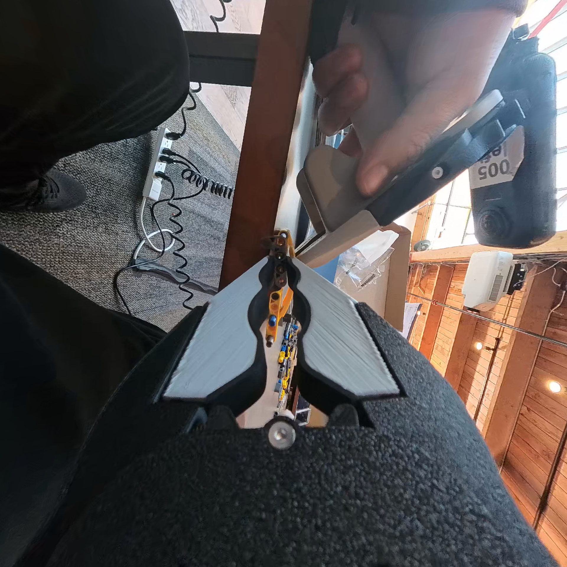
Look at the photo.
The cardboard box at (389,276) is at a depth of 74.0 centimetres.
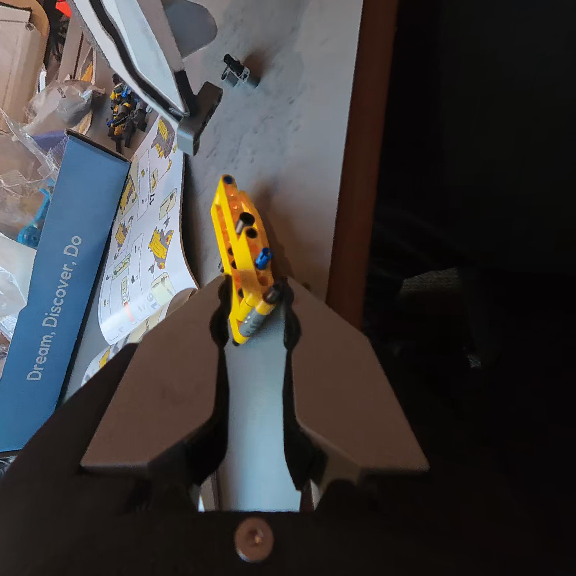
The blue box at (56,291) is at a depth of 29.2 centimetres.
